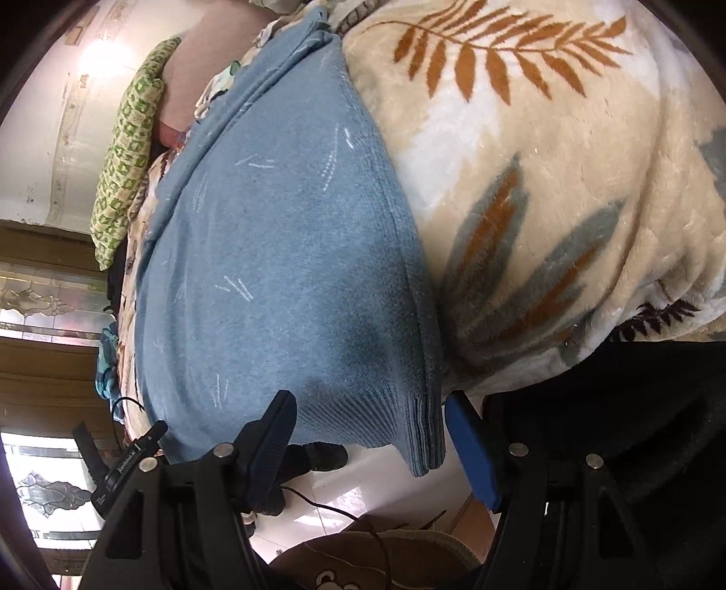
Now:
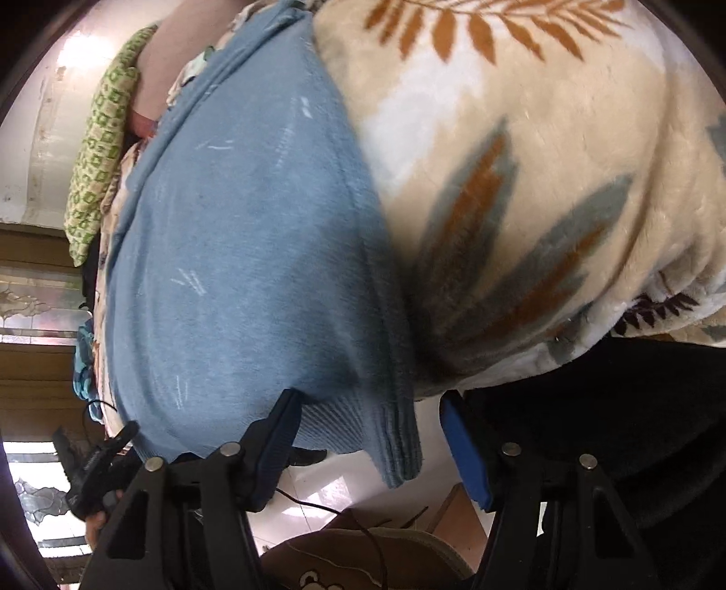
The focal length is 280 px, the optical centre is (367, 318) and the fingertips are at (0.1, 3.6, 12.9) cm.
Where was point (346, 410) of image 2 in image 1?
[380, 404]
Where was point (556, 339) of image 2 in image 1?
[565, 344]
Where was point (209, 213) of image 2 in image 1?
[256, 226]
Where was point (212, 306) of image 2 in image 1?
[260, 311]
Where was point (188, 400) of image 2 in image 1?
[226, 397]
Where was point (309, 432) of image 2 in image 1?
[344, 426]
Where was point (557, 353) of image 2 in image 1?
[566, 357]
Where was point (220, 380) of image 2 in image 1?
[264, 377]
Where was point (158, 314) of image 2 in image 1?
[199, 317]
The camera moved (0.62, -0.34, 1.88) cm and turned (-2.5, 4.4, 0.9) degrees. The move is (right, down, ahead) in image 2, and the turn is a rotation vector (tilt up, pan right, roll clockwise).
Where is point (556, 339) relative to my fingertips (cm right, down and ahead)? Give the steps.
In image 1: (565, 344)
Lens distortion: too large to triangulate
Depth: about 11.1 cm
Right of the camera: about 9.0 cm
Down from the camera: about 1.0 cm
Offset = (right, down, depth) - fingertips = (9.0, 1.0, 11.1) - (0.1, 3.6, 12.9) = (8.9, -2.6, -1.8) cm
Is that point where the fingertips would close? no
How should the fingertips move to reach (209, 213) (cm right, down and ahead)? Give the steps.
In image 1: (256, 226)
Lens distortion: too large to triangulate
Depth: about 13.1 cm
Right of the camera: about -8.9 cm
Down from the camera: about -5.9 cm
Offset = (right, down, depth) - fingertips = (-8.9, -5.9, 13.1) - (0.1, 3.6, 12.9) = (-9.0, -9.5, 0.2) cm
Is that point where the fingertips would close? no
